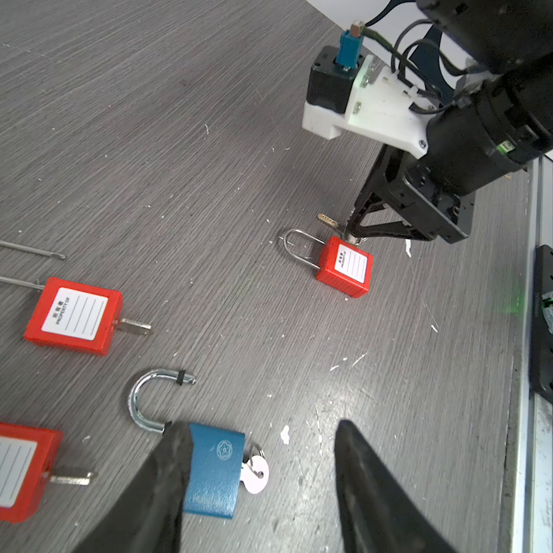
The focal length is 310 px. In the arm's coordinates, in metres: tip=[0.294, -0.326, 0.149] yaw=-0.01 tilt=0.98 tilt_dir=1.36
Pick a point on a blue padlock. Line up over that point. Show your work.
Blue padlock: pixel (219, 469)
Where the gripper would land: (203, 441)
Offset right in the picture: about 0.011 m
Offset up in the picture: about -0.014 m
Picture right, in the arm's axes = (cos(yaw), sin(yaw)) = (cos(-0.01), sin(-0.01)) = (1.000, -0.010)
Picture up, in the arm's axes = (-sin(yaw), cos(yaw)) = (0.010, 1.000)
Move = offset right * picture right + offset up * picture up = 0.011 * (1.000, -0.010) + (-0.014) * (0.010, 1.000) = (0.011, -0.014) m
Goal = tip + move = (0.294, -0.326) + (0.011, -0.014) = (0.305, -0.340) m
Distance to move = sqrt(0.011^2 + (-0.014)^2) = 0.018 m
Lined up before the move (within 0.02 m)? 0.018 < 0.02, so yes
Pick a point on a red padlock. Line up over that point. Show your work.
Red padlock: pixel (74, 321)
Where the gripper would land: (203, 441)
Offset right in the picture: about -0.087 m
Offset up in the picture: about 0.063 m
Picture right, in the arm's axes = (cos(yaw), sin(yaw)) = (cos(-0.01), sin(-0.01)) = (1.000, -0.010)
Picture up, in the arm's axes = (-sin(yaw), cos(yaw)) = (0.010, 1.000)
Move = offset right * picture right + offset up * picture up = -0.087 * (1.000, -0.010) + 0.063 * (0.010, 1.000) = (-0.086, 0.064) m
Goal = tip + move = (0.294, -0.326) + (-0.086, 0.064) = (0.208, -0.262) m
Distance to move = sqrt((-0.086)^2 + 0.064^2) = 0.107 m
Lined up before the move (within 0.02 m)? 0.107 >= 0.02, so no
